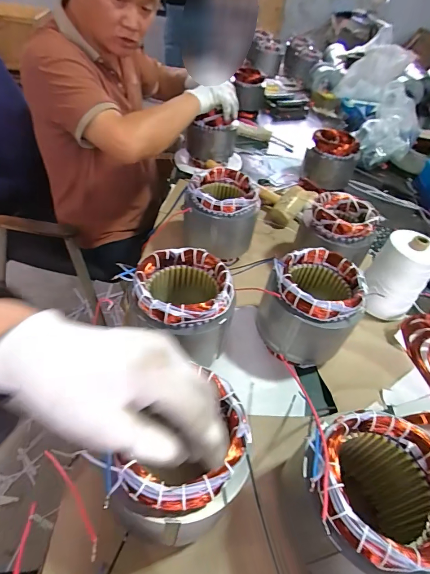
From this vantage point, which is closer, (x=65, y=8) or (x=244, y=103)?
(x=65, y=8)

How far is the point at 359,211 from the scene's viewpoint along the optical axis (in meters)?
0.738

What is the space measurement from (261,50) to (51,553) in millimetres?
2640

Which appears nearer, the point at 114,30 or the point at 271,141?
the point at 114,30

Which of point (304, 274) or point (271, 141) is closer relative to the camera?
point (304, 274)

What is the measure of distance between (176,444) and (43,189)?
125.8 cm

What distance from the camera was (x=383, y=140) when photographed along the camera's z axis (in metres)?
1.337

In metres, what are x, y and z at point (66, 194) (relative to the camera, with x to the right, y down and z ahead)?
(-0.464, -0.289, 1.060)

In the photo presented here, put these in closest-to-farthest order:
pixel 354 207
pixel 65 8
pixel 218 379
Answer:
pixel 218 379 → pixel 354 207 → pixel 65 8

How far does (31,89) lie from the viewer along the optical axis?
32.75 inches

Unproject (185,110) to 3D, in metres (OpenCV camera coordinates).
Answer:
(-0.078, -0.462, 0.891)

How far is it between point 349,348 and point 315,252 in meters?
0.196

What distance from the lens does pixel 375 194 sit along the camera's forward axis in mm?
1177

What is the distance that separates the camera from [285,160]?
1.223 m

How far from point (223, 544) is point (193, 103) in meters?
0.940

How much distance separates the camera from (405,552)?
0.285 metres

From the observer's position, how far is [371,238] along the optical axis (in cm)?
70.5

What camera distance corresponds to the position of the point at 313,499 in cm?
33.2

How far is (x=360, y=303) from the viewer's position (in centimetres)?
50.5

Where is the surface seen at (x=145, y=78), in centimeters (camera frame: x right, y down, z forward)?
(-23.8, -71.4, 116.6)

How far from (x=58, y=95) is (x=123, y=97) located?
25.0cm

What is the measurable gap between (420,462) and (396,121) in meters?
1.321

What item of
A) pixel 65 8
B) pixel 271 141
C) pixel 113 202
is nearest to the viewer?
pixel 65 8
